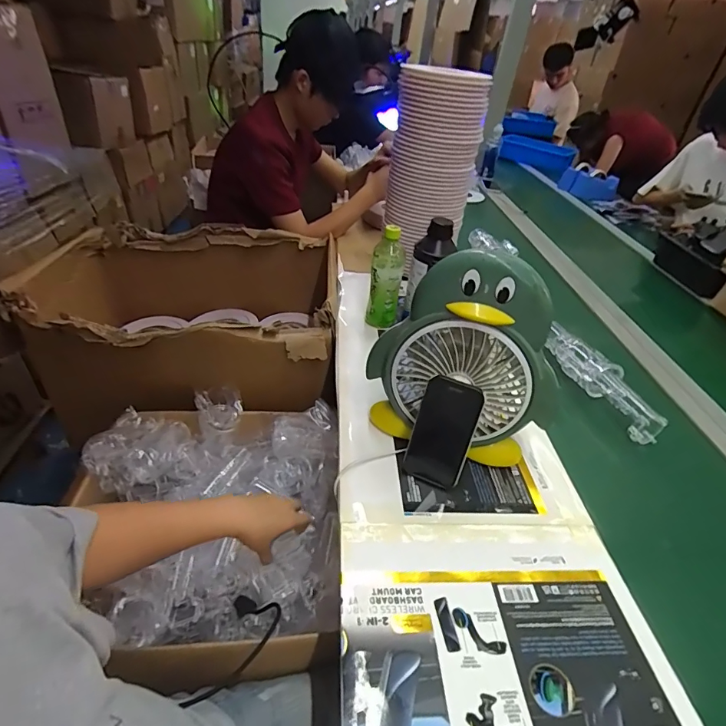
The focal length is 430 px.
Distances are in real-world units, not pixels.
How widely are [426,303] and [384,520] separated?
28.4cm

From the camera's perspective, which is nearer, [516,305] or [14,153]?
[516,305]

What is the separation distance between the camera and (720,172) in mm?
1567

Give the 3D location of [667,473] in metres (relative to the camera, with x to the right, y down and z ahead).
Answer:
(0.554, 0.200, 0.786)

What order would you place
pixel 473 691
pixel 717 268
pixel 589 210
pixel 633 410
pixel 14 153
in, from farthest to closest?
pixel 589 210 → pixel 14 153 → pixel 717 268 → pixel 633 410 → pixel 473 691

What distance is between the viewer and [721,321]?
1.170 metres

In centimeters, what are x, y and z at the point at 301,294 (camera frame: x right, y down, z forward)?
(-18.1, -20.1, 126.5)

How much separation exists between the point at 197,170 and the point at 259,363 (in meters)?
1.090

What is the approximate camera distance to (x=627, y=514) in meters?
0.832

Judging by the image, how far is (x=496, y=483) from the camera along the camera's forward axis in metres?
0.613

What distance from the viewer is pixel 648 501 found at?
80.6cm

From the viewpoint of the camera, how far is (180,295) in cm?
124.8

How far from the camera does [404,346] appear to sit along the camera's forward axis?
0.584 m

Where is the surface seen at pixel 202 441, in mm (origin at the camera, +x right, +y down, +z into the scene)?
(-309, 152, 834)

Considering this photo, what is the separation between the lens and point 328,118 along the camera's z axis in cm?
124.4

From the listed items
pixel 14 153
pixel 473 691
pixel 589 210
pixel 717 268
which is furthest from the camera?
pixel 589 210

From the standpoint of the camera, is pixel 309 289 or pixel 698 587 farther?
pixel 309 289

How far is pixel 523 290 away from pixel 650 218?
1.517 meters

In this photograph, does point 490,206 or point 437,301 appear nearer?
point 437,301

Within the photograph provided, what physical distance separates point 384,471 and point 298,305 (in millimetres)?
786

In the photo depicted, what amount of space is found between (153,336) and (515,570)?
2.238 feet

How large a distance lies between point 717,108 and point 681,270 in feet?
1.998

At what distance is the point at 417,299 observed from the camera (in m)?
0.564
